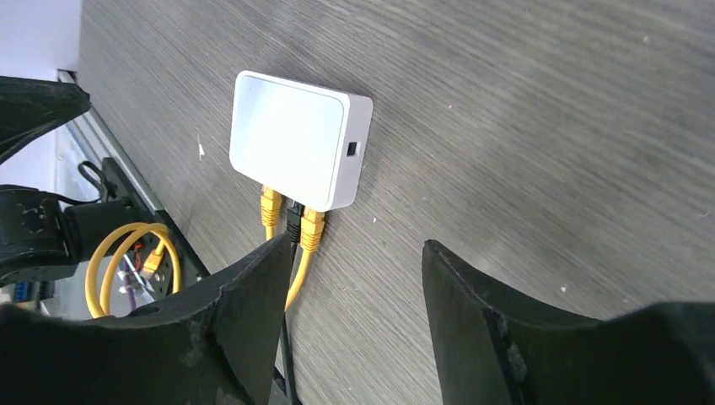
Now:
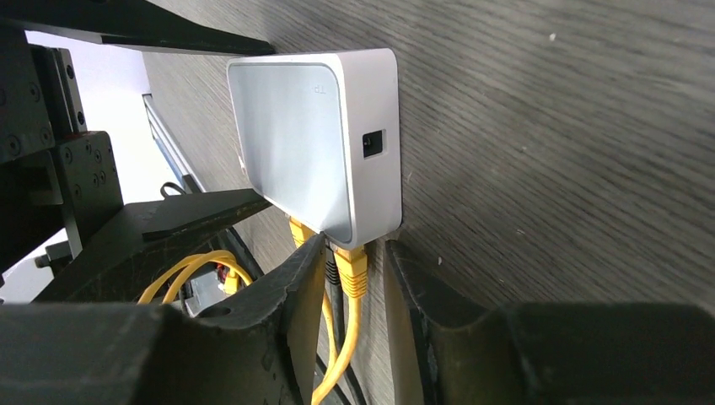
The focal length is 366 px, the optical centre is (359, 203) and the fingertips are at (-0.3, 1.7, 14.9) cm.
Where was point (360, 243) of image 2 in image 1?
[329, 209]
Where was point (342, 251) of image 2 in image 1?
[310, 215]
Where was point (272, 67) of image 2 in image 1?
[287, 88]
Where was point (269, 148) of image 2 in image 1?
[265, 136]
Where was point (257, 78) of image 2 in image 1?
[269, 92]
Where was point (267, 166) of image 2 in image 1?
[258, 149]
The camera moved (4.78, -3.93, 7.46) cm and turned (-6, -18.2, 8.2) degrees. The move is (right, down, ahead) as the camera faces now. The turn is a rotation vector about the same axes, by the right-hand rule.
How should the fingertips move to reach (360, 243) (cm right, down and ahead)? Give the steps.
Match in image 1: (329, 209)
Lens distortion: small
With the camera's turn undone = (329, 209) rotated by (6, 18.2, -8.2) degrees = (445, 166)
Shift in x = 445 - 360 = 85 px
Pixels from centre = 445 - 359 = 86 px
Depth = (focal length * move right - pixels from centre * move ahead) / shift = (366 * 4.78 - 86 * 7.46) / 85 = (1749.48 - 641.56) / 85 = 1107.92 / 85 = 13.0 cm
Right of the camera = (x - centre x) * depth / focal length = (360 - 359) * 13.0 / 366 = 0.0 cm
Down from the camera = (y - centre y) * depth / focal length = (243 - 203) * 13.0 / 366 = 1.4 cm
Offset = (right, down, depth) - fingertips = (0.0, 1.4, 13.0) - (-0.3, 1.7, 14.9) = (0.3, -0.3, -1.9) cm
Would closing now pinch that exact spot? maybe
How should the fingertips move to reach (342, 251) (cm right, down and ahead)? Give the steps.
Match in image 1: (310, 215)
Lens distortion: small
With the camera's turn undone = (310, 215) rotated by (6, 18.2, -8.2) degrees = (427, 175)
Shift in x = 427 - 342 = 85 px
Pixels from centre = 427 - 359 = 68 px
Depth = (focal length * move right - pixels from centre * move ahead) / shift = (366 * 4.78 - 68 * 7.46) / 85 = (1749.48 - 507.28) / 85 = 1242.2 / 85 = 14.6 cm
Right of the camera = (x - centre x) * depth / focal length = (342 - 359) * 14.6 / 366 = -0.7 cm
Down from the camera = (y - centre y) * depth / focal length = (251 - 203) * 14.6 / 366 = 1.9 cm
Offset = (right, down, depth) - fingertips = (-0.7, 1.9, 14.6) - (-0.3, 1.7, 14.9) = (-0.4, 0.2, -0.3) cm
Would closing now pinch that exact spot? yes
